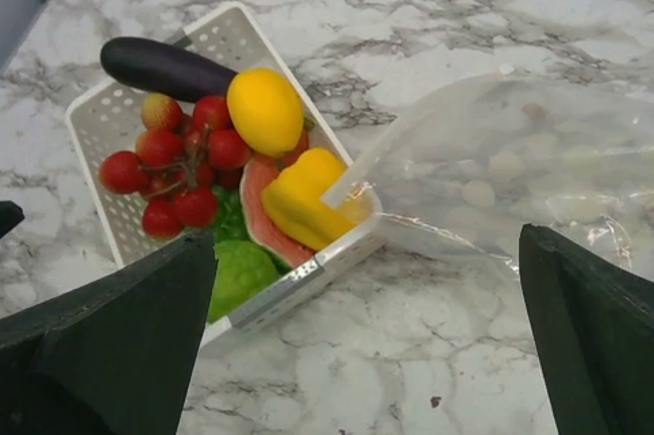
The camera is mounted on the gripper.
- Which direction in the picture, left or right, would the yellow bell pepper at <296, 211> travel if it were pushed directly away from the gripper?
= left
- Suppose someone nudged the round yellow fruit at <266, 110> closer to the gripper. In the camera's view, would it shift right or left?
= right
